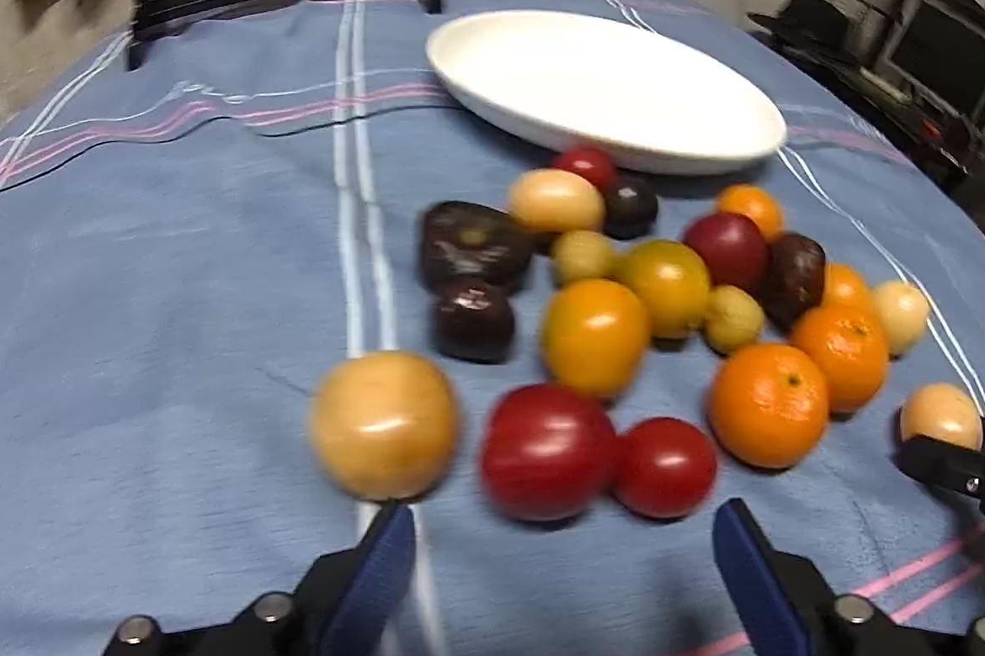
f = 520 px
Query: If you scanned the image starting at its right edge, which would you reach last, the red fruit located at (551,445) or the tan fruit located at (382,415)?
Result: the tan fruit
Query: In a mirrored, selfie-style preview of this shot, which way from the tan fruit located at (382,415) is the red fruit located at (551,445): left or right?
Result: left
